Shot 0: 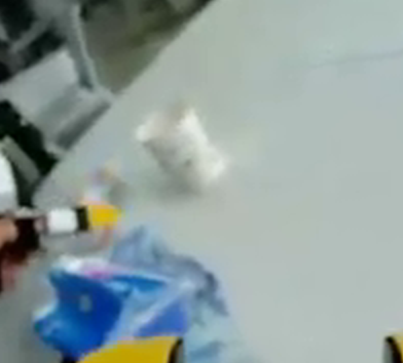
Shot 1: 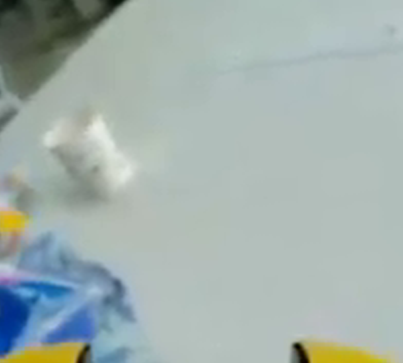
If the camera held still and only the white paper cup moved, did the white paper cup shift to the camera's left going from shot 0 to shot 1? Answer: yes
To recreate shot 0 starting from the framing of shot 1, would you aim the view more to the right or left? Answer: left
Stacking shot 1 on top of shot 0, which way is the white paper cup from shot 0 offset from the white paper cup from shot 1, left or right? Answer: right
